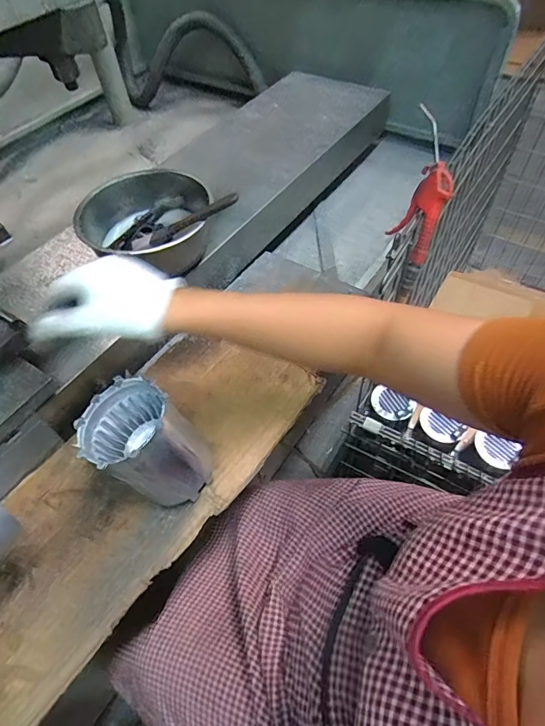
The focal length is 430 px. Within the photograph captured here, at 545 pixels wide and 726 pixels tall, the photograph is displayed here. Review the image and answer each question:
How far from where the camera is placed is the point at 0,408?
0.457m

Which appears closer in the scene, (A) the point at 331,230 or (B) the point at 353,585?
(B) the point at 353,585

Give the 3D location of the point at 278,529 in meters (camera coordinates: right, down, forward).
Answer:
(0.008, 0.237, 0.612)

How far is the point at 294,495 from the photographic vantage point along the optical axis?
64.0cm

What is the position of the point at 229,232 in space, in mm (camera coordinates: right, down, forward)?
(-66, -202, 664)

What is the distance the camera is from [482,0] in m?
0.645

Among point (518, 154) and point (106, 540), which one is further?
point (518, 154)

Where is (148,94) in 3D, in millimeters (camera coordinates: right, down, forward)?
(-351, -760, 1214)

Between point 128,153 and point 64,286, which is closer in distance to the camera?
point 64,286

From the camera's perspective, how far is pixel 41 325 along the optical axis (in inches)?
15.41

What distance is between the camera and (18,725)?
371 mm

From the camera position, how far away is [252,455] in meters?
0.507

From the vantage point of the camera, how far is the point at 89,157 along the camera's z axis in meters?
1.032

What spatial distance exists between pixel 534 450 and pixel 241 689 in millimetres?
426

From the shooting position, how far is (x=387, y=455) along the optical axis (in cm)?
89.6

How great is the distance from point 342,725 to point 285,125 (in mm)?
907

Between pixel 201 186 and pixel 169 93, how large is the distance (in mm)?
802

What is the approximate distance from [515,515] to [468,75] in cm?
89.8

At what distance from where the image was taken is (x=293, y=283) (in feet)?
2.205

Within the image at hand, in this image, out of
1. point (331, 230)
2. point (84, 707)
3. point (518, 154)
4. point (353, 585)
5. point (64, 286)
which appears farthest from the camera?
point (518, 154)

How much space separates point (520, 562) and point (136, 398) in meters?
0.364

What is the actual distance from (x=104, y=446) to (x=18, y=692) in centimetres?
22.4

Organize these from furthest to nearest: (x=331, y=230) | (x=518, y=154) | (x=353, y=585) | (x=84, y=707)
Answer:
(x=518, y=154) → (x=84, y=707) → (x=331, y=230) → (x=353, y=585)
